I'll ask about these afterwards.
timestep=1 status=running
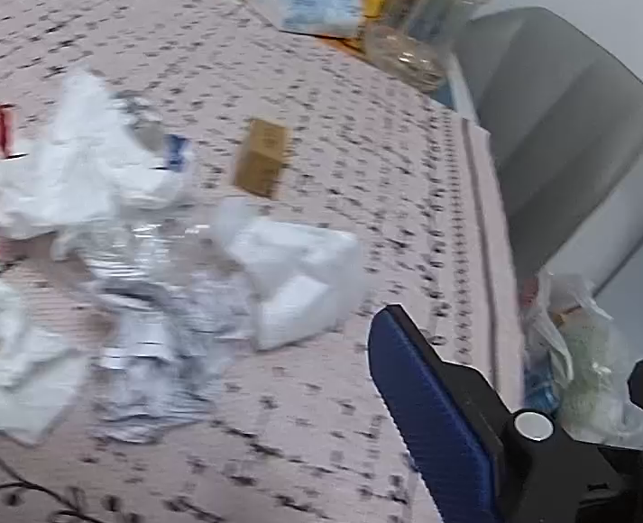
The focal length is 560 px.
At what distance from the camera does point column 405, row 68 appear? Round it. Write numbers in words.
Sixty-six centimetres.

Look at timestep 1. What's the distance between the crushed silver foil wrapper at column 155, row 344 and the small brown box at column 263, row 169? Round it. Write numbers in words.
Eighteen centimetres.

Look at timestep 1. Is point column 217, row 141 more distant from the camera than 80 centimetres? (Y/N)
N.

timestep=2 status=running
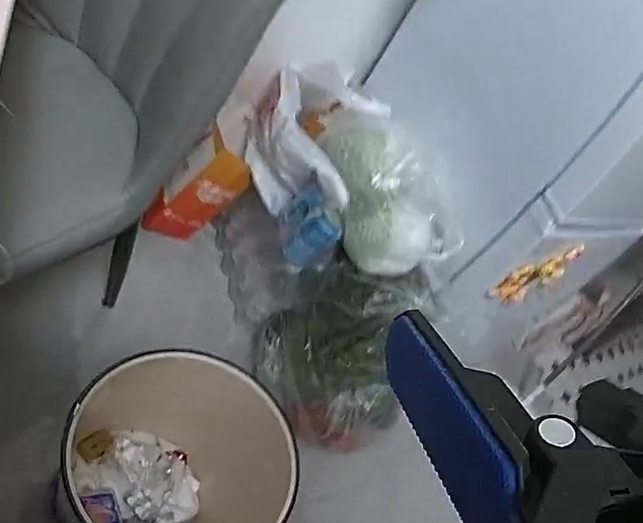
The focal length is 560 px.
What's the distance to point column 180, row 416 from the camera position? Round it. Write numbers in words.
Sixty-seven centimetres.

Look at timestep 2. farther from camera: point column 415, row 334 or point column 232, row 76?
Point column 232, row 76.

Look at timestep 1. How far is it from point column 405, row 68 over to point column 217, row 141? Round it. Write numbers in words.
Thirty-six centimetres.

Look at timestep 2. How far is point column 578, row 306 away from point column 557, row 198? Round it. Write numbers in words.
Seventy-four centimetres.

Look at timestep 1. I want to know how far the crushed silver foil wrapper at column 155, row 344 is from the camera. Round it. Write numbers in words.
Twenty centimetres.

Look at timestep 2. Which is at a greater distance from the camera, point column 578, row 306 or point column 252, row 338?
Point column 578, row 306.

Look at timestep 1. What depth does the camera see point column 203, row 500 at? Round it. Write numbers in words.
Twenty-two centimetres.

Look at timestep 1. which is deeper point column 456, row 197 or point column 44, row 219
Point column 456, row 197.

